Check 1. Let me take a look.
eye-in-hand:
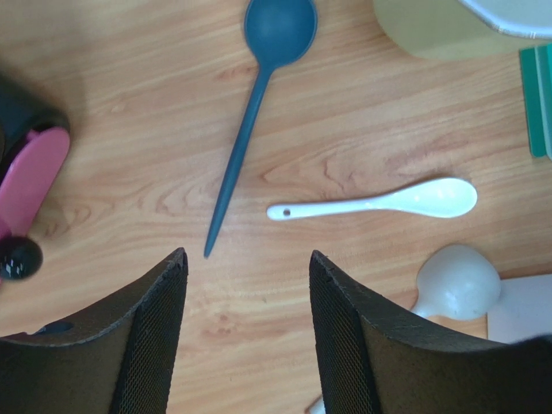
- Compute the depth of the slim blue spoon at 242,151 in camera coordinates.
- 238 millimetres
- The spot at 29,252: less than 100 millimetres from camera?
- no
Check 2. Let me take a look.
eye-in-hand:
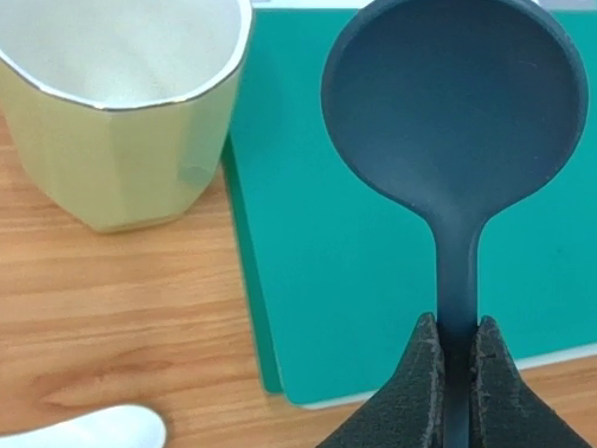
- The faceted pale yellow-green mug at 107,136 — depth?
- 259 millimetres
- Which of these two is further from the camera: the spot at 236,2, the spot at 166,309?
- the spot at 166,309
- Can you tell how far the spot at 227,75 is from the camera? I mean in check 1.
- 231 millimetres
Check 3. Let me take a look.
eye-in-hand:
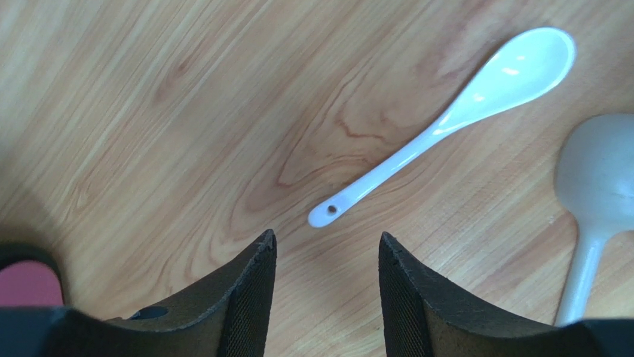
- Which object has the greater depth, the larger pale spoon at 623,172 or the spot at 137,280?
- the spot at 137,280
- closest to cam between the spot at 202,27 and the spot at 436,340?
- the spot at 436,340
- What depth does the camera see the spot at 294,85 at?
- 173 millimetres
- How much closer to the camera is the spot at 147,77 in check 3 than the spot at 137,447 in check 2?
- 119 millimetres
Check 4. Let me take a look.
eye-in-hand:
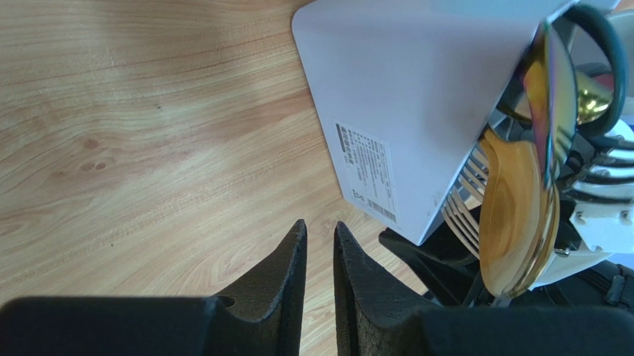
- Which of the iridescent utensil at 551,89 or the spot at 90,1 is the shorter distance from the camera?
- the iridescent utensil at 551,89
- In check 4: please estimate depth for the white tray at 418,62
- 155 millimetres
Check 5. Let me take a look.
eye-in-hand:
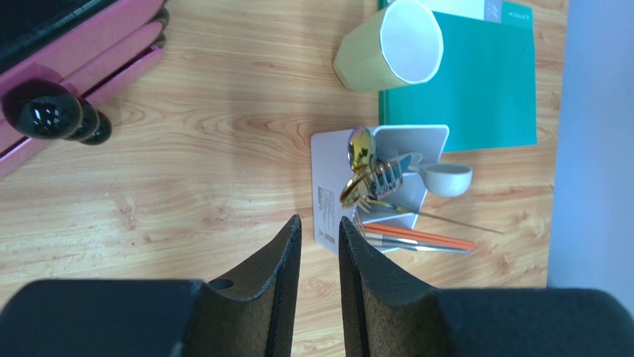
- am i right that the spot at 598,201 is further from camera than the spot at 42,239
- yes
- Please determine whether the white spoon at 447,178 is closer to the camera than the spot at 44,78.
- no
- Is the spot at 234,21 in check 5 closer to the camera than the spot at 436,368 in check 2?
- no
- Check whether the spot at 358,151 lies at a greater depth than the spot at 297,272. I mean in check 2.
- no
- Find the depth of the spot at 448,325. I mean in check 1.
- 272 millimetres
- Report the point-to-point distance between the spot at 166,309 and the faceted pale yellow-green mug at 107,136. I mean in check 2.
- 102 millimetres
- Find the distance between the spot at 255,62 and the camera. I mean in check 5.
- 362 millimetres
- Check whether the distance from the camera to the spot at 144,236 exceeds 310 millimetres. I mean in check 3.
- no
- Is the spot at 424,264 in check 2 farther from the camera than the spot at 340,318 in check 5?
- no
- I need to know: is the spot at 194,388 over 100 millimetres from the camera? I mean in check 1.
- yes
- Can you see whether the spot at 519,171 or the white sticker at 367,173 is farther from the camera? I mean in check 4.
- the white sticker at 367,173
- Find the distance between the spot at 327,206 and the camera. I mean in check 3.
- 180 millimetres
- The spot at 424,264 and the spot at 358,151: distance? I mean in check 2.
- 224 millimetres
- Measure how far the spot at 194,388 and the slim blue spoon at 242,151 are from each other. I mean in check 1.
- 194 millimetres
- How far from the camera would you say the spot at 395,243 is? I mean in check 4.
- 275 millimetres
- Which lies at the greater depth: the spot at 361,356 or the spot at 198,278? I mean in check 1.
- the spot at 198,278
